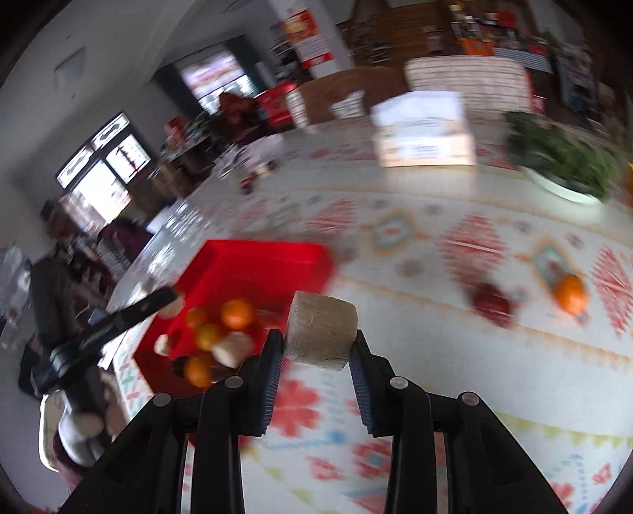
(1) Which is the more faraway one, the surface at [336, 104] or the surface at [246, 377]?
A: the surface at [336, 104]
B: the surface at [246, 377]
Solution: A: the surface at [336, 104]
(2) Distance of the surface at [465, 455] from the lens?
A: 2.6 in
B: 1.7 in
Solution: B: 1.7 in
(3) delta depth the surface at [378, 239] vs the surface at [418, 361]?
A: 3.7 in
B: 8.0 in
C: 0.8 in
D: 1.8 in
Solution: A: 3.7 in
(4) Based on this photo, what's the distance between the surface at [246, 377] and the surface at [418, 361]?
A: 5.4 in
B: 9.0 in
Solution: A: 5.4 in
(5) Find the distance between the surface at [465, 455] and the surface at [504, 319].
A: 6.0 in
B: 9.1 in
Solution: A: 6.0 in
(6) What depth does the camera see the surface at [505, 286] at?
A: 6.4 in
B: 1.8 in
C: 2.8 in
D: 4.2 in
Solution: A: 6.4 in
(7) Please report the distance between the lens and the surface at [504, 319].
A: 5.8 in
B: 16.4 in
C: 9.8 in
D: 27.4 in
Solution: A: 5.8 in
